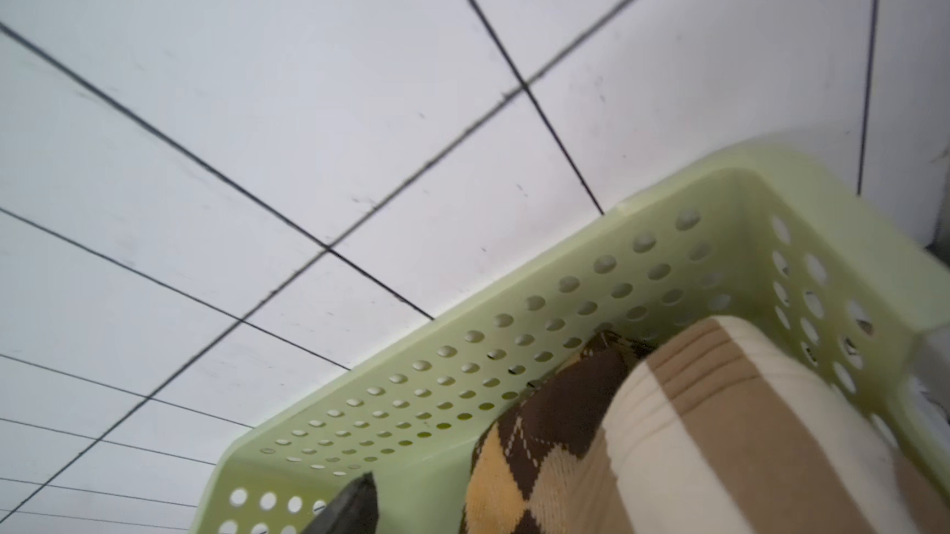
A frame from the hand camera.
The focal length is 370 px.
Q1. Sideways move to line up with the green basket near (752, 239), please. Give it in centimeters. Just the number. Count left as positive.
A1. -7.9

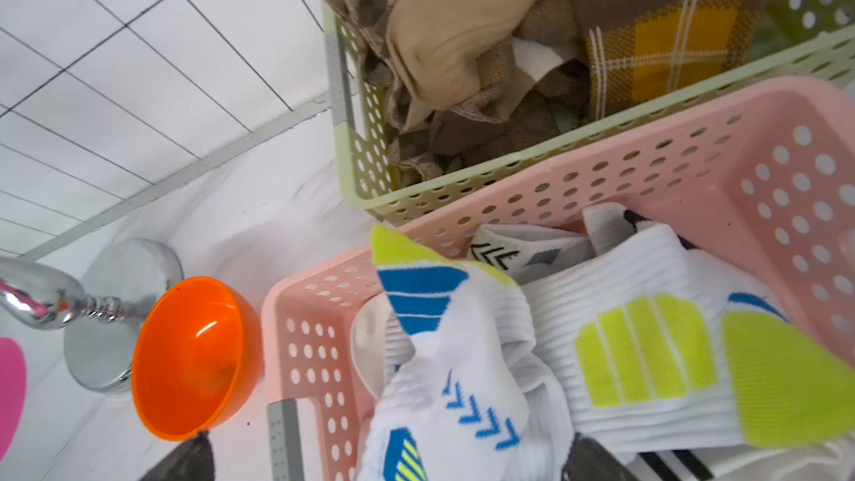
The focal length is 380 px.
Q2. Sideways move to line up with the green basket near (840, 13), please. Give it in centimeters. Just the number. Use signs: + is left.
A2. -24.1

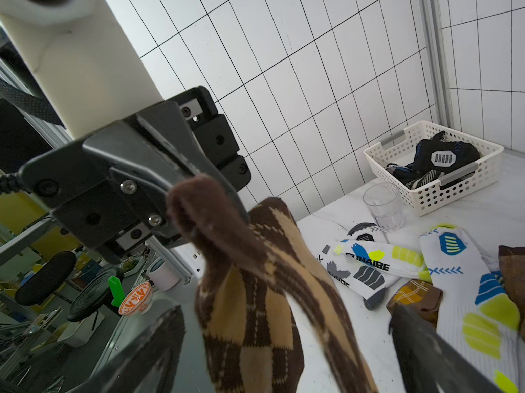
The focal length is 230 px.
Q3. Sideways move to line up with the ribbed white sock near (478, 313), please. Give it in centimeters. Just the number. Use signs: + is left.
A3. -29.0

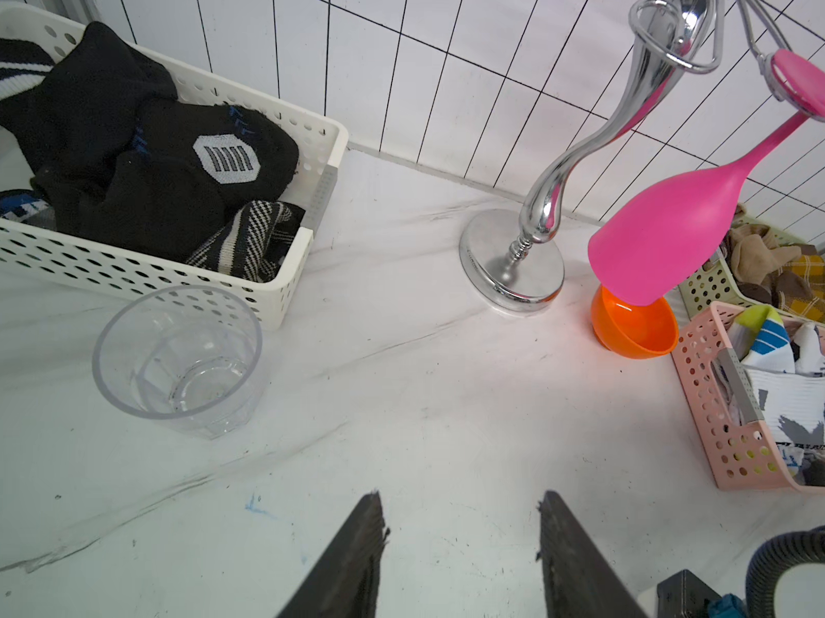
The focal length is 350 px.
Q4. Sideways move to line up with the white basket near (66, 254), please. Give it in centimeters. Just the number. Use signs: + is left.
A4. 26.3

